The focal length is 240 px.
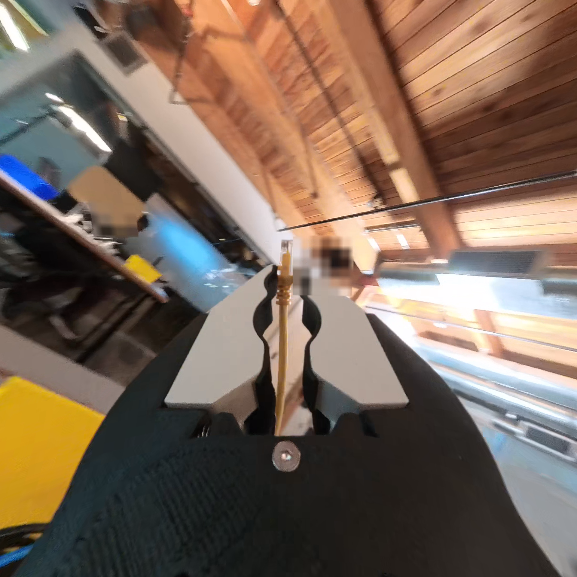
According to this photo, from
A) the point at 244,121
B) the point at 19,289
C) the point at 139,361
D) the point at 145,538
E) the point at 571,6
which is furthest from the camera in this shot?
the point at 244,121

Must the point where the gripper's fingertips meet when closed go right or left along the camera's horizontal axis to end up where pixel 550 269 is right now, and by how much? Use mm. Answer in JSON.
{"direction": "right", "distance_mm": 2032}

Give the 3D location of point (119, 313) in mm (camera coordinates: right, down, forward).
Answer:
(-2341, 348, 3358)

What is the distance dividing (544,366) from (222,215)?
5.614m

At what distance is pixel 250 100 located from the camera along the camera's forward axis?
272.9 cm

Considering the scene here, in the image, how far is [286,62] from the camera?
2.543m

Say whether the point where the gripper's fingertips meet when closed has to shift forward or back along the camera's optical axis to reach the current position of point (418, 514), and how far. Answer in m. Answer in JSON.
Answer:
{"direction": "back", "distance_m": 0.111}

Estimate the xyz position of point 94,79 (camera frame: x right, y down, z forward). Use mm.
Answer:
(-2456, -2646, 3060)

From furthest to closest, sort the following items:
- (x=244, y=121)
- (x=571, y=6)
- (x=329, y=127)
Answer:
(x=244, y=121) → (x=329, y=127) → (x=571, y=6)

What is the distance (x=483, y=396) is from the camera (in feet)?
13.870

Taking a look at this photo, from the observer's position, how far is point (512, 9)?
146.1 cm

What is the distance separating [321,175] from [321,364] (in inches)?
141.63

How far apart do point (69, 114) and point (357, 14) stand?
2073mm

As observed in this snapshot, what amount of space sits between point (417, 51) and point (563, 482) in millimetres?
6733

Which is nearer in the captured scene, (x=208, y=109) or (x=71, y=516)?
(x=71, y=516)

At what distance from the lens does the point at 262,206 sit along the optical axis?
4.310 m

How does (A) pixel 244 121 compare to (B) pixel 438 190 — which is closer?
(B) pixel 438 190

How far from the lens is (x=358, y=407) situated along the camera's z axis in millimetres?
64

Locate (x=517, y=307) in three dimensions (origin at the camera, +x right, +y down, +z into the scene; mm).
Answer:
(1990, 164, 2108)

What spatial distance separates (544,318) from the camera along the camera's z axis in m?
3.002

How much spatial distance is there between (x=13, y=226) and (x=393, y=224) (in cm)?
478.1

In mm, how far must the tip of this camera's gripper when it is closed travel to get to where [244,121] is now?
4285

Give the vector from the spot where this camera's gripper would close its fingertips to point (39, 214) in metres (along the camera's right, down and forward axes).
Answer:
(-1.380, -0.396, 1.190)

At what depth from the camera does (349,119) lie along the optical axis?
2.615 meters

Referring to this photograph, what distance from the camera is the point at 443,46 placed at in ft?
5.767

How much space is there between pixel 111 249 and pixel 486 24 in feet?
9.652
